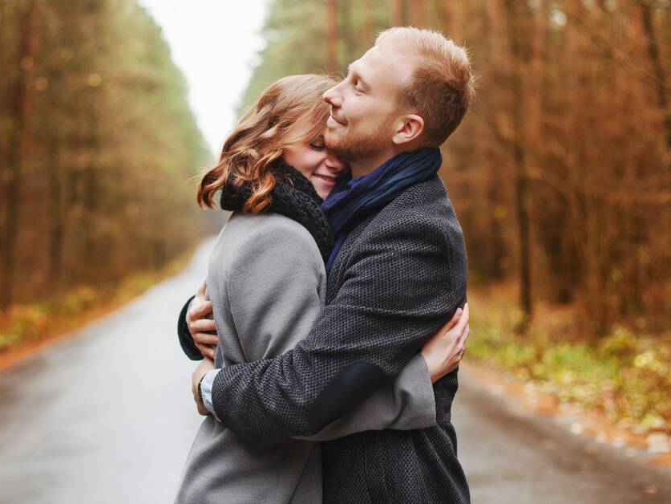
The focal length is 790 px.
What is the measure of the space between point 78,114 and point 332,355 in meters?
25.1

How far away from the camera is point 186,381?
11183 millimetres

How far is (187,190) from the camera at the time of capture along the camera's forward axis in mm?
3151

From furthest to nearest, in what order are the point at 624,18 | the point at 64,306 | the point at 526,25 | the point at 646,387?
the point at 64,306 > the point at 526,25 > the point at 624,18 > the point at 646,387

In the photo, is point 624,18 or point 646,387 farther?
point 624,18

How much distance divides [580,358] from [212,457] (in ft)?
34.2

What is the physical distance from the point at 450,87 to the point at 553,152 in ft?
48.6

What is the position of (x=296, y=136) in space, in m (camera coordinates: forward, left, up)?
(2.23, 0.11, 0.33)

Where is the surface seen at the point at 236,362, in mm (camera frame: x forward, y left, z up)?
(2099, 267, -296)

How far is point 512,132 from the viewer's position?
15188mm

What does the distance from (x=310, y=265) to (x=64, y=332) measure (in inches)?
713

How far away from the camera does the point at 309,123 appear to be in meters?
2.26

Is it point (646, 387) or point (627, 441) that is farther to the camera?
point (646, 387)

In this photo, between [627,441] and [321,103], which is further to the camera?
[627,441]

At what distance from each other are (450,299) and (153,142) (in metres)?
32.2

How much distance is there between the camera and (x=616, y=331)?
12597 mm

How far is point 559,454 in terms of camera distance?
7159mm

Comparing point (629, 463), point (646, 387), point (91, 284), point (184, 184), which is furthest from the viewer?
point (91, 284)

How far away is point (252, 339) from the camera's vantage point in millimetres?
2033

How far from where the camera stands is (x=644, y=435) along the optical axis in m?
7.68

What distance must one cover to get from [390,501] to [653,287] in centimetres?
1264

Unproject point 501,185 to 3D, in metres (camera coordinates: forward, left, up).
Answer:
(24.11, -5.05, 2.01)

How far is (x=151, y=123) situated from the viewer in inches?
1155
